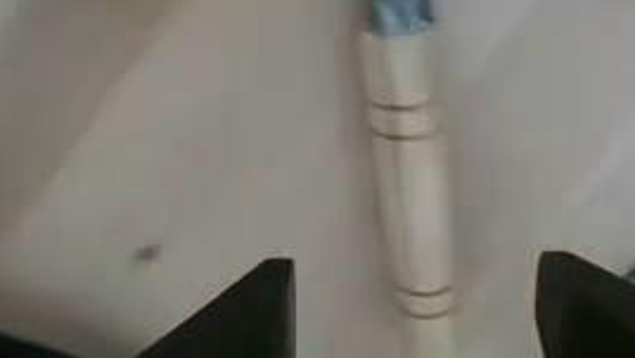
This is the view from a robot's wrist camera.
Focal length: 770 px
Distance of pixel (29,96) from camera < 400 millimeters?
Yes
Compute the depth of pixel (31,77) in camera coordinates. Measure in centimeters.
15.8
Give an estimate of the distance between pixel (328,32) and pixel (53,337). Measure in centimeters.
10.2
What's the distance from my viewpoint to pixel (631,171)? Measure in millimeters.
222
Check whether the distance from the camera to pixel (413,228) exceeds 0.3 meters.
No
